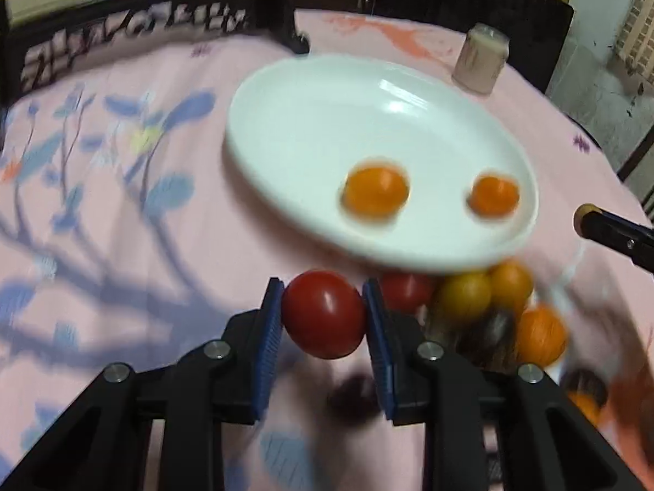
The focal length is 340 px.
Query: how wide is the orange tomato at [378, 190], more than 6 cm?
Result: No
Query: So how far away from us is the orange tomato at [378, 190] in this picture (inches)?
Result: Roughly 7.9 in.
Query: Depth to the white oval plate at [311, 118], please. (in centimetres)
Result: The depth is 29.0 cm.
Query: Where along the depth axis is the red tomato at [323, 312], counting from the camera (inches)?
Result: 4.1 in or so.
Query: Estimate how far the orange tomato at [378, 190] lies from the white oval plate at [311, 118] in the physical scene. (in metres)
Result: My estimate is 0.119 m.
